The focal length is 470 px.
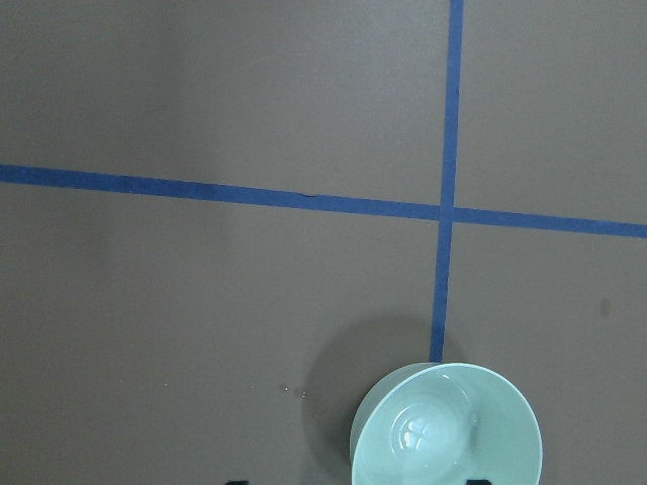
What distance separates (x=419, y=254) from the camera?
313mm

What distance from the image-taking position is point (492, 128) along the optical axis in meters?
0.32

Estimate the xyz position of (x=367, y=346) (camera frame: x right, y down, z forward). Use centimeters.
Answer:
(2.9, 6.7, 30.8)

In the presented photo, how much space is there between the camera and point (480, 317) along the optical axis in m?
0.32

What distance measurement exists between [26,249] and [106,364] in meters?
0.08

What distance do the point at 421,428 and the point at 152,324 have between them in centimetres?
18.7

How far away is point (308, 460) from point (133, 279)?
0.16 metres

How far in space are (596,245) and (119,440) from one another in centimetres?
34.7

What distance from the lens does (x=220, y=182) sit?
0.29 m

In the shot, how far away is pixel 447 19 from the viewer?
12.31 inches

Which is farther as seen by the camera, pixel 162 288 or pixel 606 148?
pixel 606 148

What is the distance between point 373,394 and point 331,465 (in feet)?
0.20

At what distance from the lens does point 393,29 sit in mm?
305

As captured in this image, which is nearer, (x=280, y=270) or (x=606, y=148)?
(x=280, y=270)

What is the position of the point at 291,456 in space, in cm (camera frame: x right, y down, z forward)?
(-2.0, 13.5, 30.0)

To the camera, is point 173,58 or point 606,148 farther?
point 606,148

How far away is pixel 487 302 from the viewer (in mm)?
325

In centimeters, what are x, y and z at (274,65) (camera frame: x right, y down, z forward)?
(-3.0, -11.1, 29.0)

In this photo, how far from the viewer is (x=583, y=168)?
0.34m

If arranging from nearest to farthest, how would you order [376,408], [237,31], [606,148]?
[376,408]
[237,31]
[606,148]

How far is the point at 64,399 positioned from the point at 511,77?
35.1 cm

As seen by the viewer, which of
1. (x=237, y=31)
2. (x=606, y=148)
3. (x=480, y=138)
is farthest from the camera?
(x=606, y=148)

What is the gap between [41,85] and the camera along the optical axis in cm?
26.5
